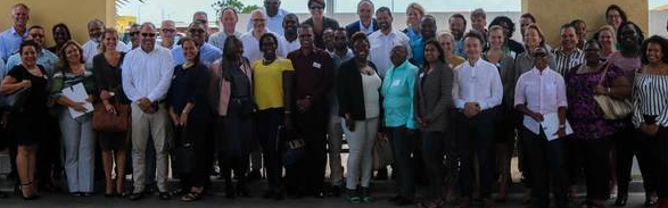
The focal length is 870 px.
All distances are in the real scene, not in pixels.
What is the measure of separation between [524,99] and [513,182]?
1.63 metres

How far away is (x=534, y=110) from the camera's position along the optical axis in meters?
8.29

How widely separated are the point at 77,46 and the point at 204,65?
53.1 inches

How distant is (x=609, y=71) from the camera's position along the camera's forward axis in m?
8.27

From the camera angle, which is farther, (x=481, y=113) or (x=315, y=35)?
(x=315, y=35)

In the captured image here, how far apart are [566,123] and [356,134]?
204 cm

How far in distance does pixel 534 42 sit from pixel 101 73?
4.38 meters

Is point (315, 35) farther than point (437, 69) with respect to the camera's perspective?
Yes

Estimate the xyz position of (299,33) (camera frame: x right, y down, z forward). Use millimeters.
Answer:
(-351, -724, 8925)

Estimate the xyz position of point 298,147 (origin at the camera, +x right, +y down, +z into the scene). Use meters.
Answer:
(-0.36, 0.44, 8.93)

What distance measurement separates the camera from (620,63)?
856cm

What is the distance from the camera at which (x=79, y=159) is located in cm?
919

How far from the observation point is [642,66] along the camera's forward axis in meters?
8.38

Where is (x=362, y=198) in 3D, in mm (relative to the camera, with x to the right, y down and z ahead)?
(292, 972, 8984)

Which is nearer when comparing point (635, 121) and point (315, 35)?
point (635, 121)

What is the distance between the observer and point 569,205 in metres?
8.46

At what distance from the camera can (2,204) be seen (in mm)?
8771

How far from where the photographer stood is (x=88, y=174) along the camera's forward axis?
9210mm

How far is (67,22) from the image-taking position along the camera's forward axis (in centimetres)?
1055

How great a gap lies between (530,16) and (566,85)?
63.9 inches

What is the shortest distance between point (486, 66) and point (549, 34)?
7.72 feet
